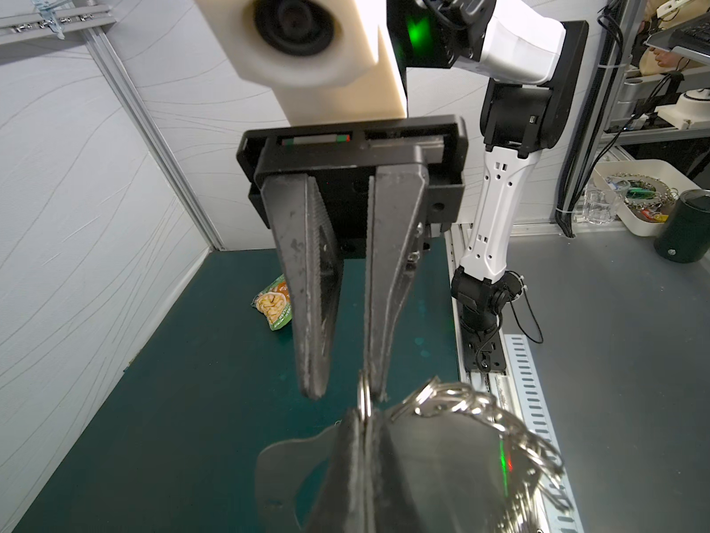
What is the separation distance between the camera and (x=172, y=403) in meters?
0.612

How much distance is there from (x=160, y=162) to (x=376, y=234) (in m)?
0.926

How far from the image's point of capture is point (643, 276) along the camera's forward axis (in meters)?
0.596

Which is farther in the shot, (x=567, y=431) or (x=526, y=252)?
(x=526, y=252)

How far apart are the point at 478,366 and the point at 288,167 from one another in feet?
1.707

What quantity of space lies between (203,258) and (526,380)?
3.023 feet

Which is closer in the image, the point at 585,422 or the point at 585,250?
the point at 585,422

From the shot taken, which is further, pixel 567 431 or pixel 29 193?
pixel 29 193

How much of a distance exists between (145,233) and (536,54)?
87.4cm

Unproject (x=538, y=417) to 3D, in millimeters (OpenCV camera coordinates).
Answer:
(287, 220, 463)

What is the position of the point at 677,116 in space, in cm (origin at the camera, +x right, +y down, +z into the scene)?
(103.8, -45.1, 90.7)

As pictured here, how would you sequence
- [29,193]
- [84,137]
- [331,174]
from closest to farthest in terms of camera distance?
[331,174] → [29,193] → [84,137]

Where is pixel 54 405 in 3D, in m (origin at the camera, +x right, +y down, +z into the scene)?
(-0.560, 0.242, 0.584)

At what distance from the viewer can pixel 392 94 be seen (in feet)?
0.372

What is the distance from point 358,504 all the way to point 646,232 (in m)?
0.898

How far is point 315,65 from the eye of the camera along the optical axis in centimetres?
7.0

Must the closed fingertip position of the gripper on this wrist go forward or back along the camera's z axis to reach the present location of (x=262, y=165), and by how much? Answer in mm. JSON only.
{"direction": "forward", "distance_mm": 24}

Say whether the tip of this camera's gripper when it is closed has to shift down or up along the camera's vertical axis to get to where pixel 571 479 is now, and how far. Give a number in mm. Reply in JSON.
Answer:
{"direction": "down", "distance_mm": 225}

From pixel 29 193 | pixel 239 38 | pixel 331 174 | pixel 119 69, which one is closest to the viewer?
pixel 239 38

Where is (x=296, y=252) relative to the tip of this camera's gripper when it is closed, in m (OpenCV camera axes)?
(-0.025, -0.052, 0.012)

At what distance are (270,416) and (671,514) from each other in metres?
0.576

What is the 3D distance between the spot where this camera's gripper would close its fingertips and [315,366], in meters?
0.024

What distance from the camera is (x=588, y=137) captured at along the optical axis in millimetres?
598

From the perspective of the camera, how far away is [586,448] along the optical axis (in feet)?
1.395

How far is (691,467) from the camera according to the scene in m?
0.389

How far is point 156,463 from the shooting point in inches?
21.13

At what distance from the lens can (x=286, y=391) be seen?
1.902 feet
